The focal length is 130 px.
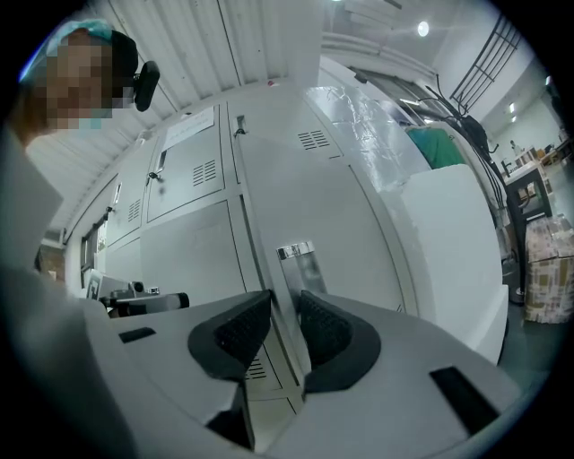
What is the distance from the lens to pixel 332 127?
314 mm

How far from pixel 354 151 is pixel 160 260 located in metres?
0.547

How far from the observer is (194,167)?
1.012ft

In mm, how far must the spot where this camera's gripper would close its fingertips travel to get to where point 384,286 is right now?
218

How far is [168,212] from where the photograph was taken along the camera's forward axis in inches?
11.08

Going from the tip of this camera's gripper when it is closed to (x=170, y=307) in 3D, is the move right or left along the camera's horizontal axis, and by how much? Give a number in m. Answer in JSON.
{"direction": "left", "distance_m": 0.133}

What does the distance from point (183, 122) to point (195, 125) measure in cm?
10.0

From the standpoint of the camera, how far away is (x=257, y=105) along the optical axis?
356 millimetres

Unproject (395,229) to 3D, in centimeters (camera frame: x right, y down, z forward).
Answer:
(22.5, 0.1, 23.2)

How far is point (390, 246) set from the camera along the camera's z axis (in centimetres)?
22.9

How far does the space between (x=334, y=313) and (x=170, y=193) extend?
429 millimetres

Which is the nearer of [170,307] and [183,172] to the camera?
[170,307]

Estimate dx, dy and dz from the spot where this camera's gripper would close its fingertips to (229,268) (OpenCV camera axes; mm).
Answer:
(-100, 22, 138)

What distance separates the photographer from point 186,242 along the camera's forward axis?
0.855 ft

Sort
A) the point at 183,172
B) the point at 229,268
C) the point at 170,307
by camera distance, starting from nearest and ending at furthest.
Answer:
the point at 170,307 → the point at 229,268 → the point at 183,172

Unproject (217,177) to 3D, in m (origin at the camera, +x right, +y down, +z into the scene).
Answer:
(-0.161, -0.122, 0.293)

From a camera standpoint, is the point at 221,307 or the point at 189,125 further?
the point at 189,125

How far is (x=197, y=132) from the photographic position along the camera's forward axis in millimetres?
346

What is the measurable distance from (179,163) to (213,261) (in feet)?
1.028

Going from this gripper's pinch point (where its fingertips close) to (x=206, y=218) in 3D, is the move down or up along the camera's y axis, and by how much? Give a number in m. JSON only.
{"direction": "up", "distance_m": 0.077}

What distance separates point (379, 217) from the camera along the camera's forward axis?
246 mm

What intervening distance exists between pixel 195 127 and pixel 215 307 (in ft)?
1.820

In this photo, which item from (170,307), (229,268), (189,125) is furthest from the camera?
(189,125)

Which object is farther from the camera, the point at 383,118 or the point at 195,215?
the point at 383,118

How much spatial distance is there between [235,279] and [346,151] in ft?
1.251

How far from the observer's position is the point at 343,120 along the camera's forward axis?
321mm

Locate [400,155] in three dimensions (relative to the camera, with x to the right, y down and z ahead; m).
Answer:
(0.323, -0.207, 0.286)
